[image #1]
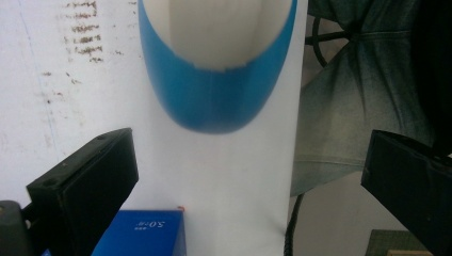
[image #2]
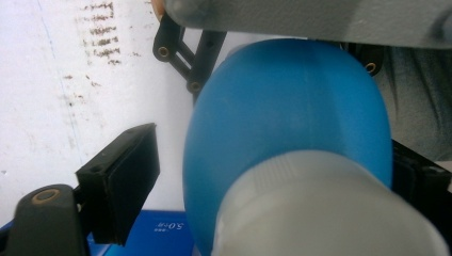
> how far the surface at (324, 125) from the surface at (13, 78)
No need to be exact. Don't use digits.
Thirteen inches
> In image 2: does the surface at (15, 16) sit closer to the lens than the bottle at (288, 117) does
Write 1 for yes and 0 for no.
0
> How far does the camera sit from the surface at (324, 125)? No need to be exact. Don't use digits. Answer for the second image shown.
Three inches
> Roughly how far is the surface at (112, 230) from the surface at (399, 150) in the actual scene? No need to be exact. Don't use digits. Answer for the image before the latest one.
Twelve inches
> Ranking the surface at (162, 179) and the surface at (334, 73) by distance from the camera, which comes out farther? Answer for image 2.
The surface at (162, 179)
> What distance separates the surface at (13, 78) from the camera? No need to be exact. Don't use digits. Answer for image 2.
Ten inches
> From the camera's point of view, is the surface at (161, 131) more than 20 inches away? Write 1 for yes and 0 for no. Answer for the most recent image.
0
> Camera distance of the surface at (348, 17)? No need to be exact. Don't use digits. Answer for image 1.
Sixteen inches
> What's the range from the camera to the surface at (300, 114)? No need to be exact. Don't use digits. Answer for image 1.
Sixteen inches
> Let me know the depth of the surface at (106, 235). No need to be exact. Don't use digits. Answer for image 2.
Three inches
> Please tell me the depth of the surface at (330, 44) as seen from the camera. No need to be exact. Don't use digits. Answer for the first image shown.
Thirty-two inches
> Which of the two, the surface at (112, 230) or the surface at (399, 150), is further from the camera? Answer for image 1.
The surface at (112, 230)
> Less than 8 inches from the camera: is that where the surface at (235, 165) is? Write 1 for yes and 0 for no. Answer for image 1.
0
